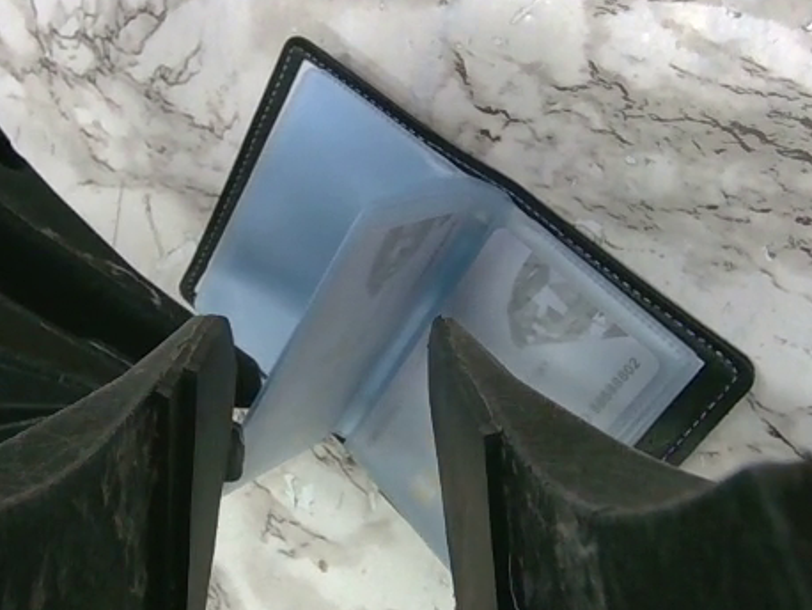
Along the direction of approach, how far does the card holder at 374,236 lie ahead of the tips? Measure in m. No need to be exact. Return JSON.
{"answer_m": 0.03}
